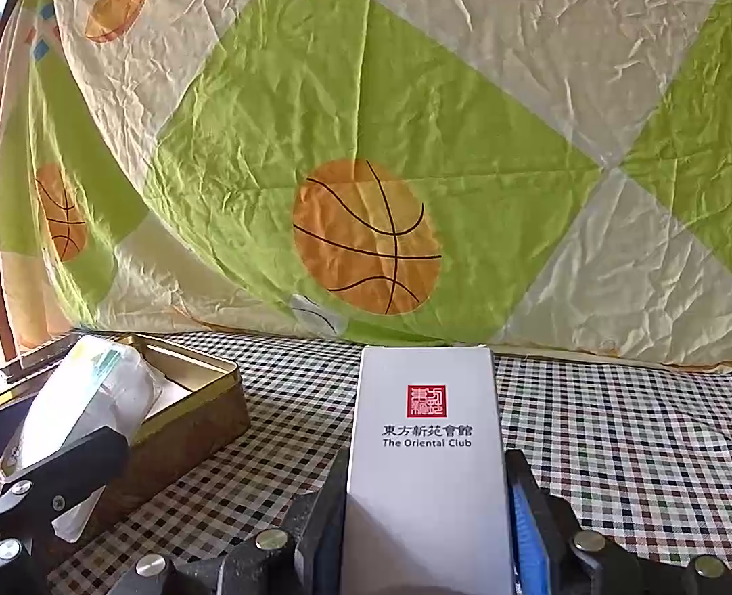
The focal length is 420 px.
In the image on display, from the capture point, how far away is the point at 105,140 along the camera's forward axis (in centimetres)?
48.3

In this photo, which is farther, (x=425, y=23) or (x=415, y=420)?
(x=425, y=23)

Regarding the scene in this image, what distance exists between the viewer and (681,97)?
0.291 metres

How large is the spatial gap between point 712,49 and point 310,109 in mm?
433

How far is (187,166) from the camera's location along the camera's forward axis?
448 millimetres

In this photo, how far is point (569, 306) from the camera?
1.243 feet

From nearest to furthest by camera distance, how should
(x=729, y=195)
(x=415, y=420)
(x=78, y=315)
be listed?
(x=415, y=420)
(x=729, y=195)
(x=78, y=315)

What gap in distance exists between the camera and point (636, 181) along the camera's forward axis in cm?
32.8

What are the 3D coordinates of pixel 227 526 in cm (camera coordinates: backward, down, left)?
(-21.2, 13.2, 8.8)

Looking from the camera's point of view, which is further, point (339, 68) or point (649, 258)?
point (339, 68)

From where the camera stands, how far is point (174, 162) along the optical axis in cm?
45.1

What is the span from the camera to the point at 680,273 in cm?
33.2

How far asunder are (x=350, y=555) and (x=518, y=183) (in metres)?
0.358

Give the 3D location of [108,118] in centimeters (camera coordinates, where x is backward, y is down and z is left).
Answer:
(-46.4, -25.9, 36.7)

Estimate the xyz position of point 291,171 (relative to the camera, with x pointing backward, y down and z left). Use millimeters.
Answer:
(-419, -132, 80)

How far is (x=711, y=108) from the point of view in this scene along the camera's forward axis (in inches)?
11.11

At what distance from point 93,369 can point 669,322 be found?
467 millimetres

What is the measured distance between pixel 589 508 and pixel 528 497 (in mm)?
173

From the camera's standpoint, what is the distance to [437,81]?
36.0cm

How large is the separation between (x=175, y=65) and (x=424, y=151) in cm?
33.5

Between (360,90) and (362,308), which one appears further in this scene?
(362,308)

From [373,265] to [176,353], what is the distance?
212 millimetres

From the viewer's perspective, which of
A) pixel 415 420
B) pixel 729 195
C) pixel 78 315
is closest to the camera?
pixel 415 420
